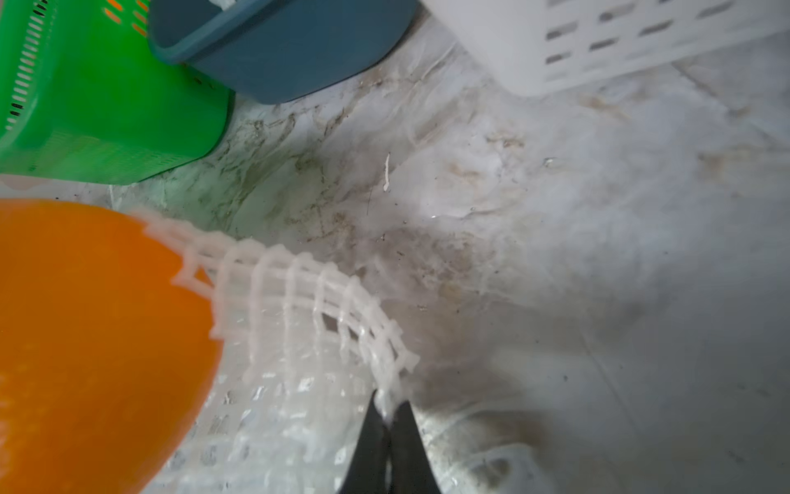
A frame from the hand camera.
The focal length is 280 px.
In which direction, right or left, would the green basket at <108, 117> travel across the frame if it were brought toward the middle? right
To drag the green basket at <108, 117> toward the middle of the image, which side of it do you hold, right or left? right
